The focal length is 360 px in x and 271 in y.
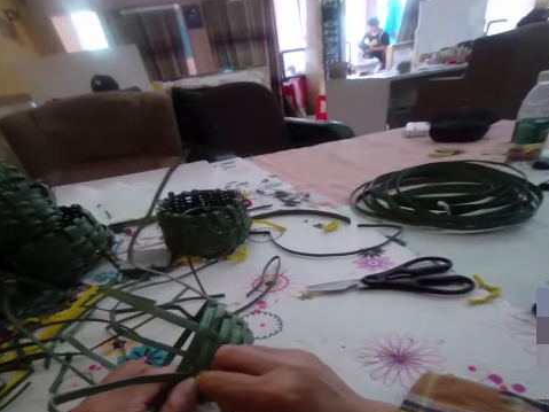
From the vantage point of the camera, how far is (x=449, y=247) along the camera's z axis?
1.764 feet

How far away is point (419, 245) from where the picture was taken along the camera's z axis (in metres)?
0.549

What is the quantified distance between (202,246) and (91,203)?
459 mm

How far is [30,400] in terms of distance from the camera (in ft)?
0.978

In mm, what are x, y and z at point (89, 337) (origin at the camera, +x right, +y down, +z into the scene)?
(-245, 225, 418)

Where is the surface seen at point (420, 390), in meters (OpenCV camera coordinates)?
(0.108, 0.176, 0.232)

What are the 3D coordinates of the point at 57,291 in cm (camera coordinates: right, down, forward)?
(-34.1, 17.4, 51.5)

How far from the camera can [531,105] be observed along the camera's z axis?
83.9 cm

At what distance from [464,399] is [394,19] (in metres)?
7.217

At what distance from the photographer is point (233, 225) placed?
553 millimetres

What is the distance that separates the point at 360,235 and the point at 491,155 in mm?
575

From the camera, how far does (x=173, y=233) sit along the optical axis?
0.558 meters

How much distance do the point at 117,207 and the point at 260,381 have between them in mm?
754

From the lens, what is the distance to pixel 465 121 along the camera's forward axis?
45.03 inches

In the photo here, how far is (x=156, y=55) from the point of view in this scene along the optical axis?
5550 millimetres

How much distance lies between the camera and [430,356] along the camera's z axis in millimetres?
320

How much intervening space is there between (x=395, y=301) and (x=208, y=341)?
0.835 feet
